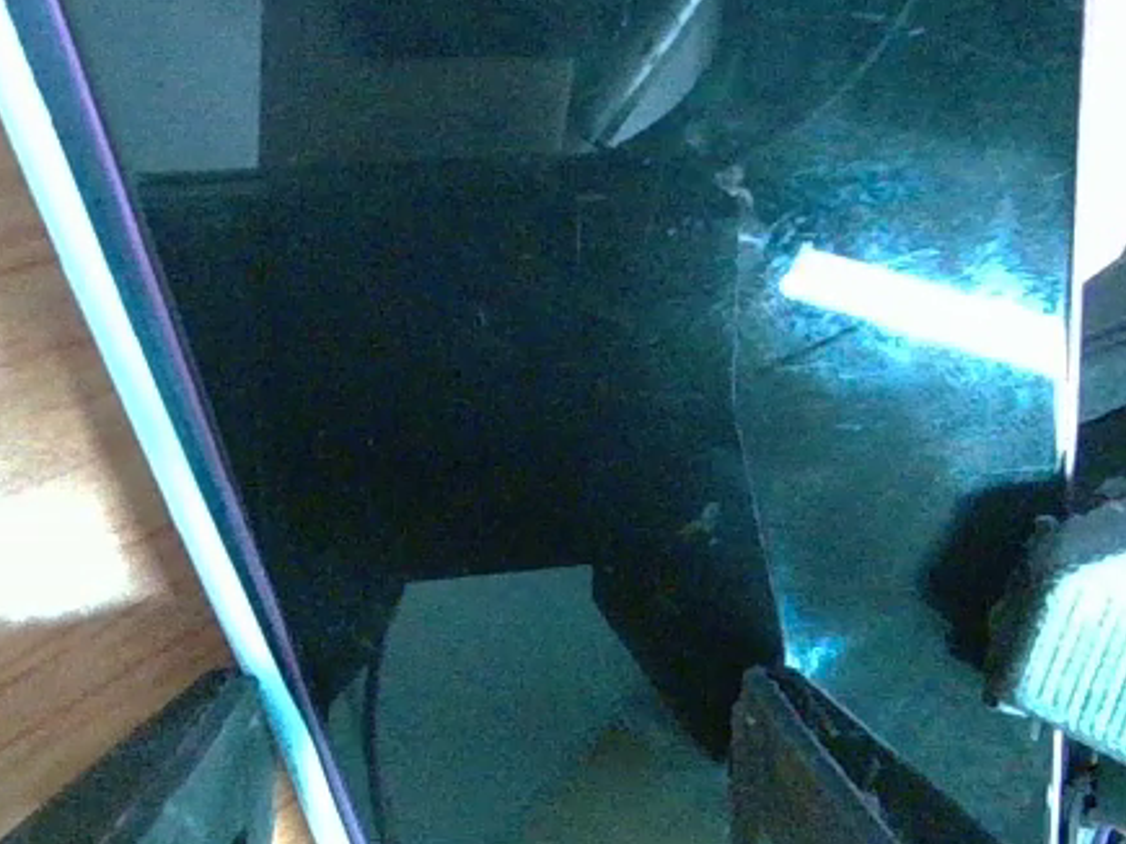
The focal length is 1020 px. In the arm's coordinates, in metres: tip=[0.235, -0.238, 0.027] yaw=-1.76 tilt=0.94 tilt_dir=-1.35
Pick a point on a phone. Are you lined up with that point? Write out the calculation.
Phone: pixel (542, 135)
Going straight down, the gripper lands at: (500, 731)
Offset right in the picture: about -0.010 m, after correcting for the viewing angle (in raw pixels, the point is right of the landing spot)
Offset up in the picture: about 0.053 m
Picture right, in the arm's axes = (cos(yaw), sin(yaw)) = (cos(-1.76), sin(-1.76)) = (-0.188, -0.982)
Picture up, in the arm's axes = (-sin(yaw), cos(yaw)) = (0.982, -0.188)
Move = offset right * picture right + offset up * picture up = -0.010 * (-0.188, -0.982) + 0.053 * (0.982, -0.188) = (0.054, 0.000) m
Goal = tip + move = (0.235, -0.238) + (0.054, 0.000) = (0.289, -0.238) m
Distance to move = sqrt(0.054^2 + 0.000^2) = 0.054 m
Lined up (within 0.02 m)? 0.054 >= 0.02, so no
